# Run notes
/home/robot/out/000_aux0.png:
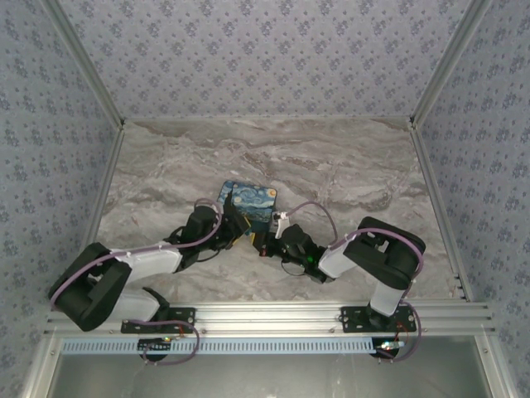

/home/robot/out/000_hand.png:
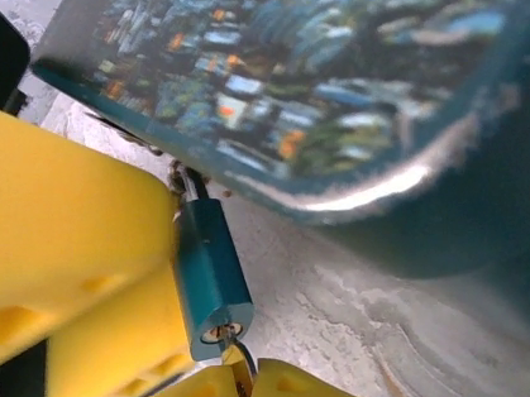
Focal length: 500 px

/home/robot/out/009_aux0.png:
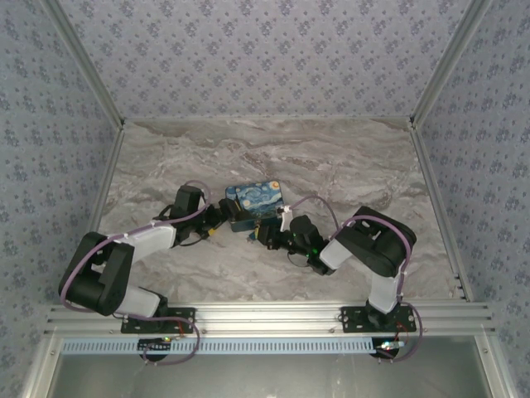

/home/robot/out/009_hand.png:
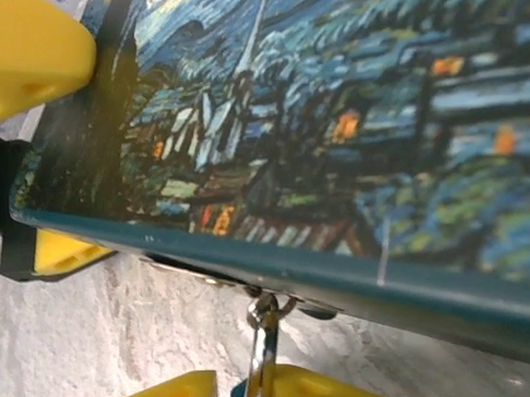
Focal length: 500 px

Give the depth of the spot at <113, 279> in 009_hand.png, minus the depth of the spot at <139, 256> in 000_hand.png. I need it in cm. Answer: 15.7cm
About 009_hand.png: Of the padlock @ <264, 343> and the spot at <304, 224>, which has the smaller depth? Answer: The spot at <304, 224>
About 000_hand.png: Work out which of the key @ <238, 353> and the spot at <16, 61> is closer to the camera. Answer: The key @ <238, 353>
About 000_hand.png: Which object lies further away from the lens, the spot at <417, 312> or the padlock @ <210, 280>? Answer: The spot at <417, 312>
